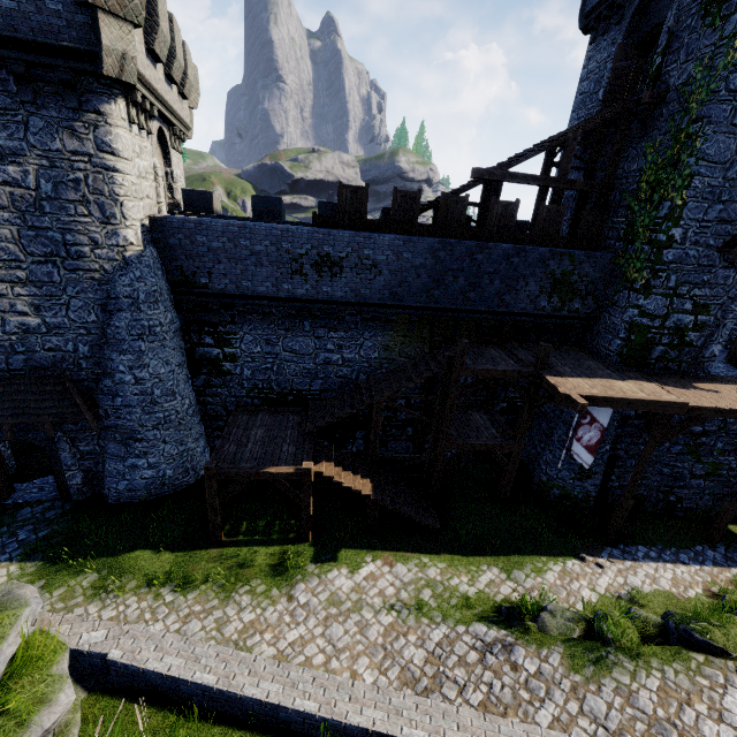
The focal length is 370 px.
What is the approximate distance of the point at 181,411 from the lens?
13945mm

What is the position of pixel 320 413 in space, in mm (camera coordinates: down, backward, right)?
(1735, -14055, -1823)

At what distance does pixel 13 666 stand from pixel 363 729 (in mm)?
4755

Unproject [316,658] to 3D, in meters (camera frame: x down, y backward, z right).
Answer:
(7.48, -9.52, -1.35)

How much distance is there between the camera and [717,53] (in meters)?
11.1

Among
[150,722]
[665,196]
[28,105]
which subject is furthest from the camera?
[665,196]

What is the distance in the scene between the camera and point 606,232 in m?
15.7

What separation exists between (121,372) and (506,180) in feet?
51.9

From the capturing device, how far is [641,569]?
42.0 ft

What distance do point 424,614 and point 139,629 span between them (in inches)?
307

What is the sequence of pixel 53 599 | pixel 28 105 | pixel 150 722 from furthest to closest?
pixel 53 599 → pixel 28 105 → pixel 150 722

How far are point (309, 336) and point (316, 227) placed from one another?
4.34 m

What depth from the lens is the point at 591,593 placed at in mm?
11766

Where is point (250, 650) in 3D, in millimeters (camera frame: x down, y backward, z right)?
(7372, -9648, -3091)

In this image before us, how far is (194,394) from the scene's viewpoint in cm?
1516

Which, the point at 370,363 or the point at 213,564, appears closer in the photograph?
the point at 213,564

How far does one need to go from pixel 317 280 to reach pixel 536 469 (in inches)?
509

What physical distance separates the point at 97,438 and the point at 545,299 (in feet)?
60.3

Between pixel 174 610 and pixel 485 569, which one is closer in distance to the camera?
pixel 174 610

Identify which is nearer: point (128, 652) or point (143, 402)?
point (128, 652)

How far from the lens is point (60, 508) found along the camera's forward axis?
13828mm

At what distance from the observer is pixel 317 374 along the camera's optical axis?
53.3 ft

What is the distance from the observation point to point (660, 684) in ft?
27.6
